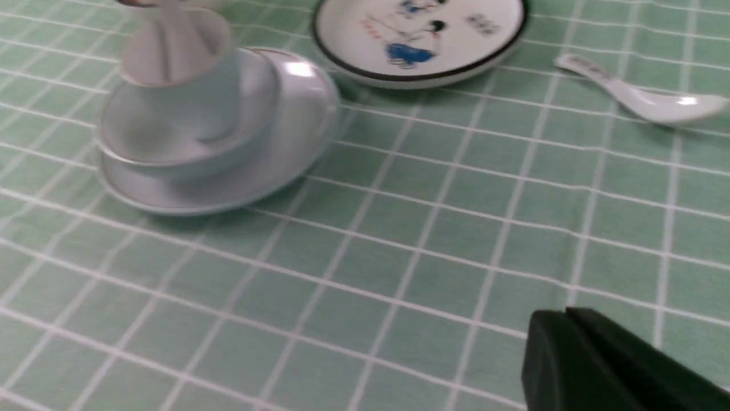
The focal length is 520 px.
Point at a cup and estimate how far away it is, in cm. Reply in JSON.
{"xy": [194, 101], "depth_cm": 34.0}
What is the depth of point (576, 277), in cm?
30.8
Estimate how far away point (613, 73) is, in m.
0.41
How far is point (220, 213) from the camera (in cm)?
35.6
